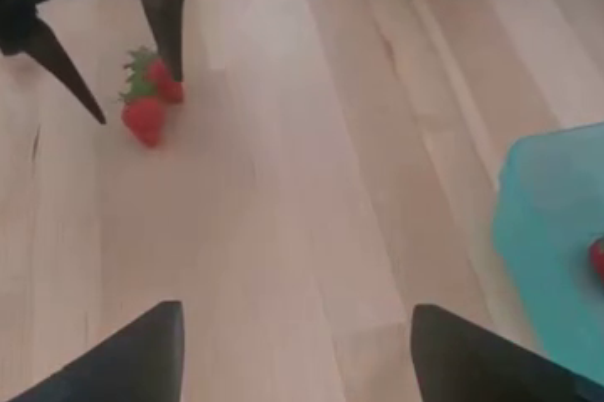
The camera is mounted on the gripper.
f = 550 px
Relative to my gripper, is the teal tray at x=554, y=200 on the left or the right? -> right
if the hand moves 60 centimetres straight ahead, does it still fall short of the teal tray at x=554, y=200
Yes or no? -> No
